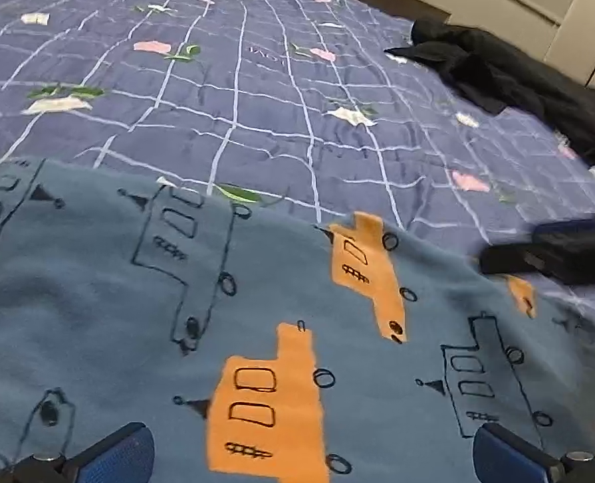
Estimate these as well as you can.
Question: Depth estimate for point (63, 129), please. Measure in mm. Tell me briefly.
Answer: That's 299 mm.

Question: Could you estimate how far point (574, 70) is from the camera in mm? Tell me briefly.
Answer: Point (574, 70) sits about 1851 mm away.

Question: Which is more close to camera, point (408, 447) or point (502, 11)? Tell me briefly.
Answer: Going with point (408, 447).

Question: Depth of point (22, 345) from the viewer in mm? Tell me briefly.
Answer: It's roughly 147 mm from the lens.

Question: I want to know how far point (108, 165) is from the camera. Measure in mm. Tell me briefly.
Answer: I'd say 271 mm.

Question: What's the range from the camera to point (157, 220) in mm? Tell me briefly.
Answer: Close to 201 mm.

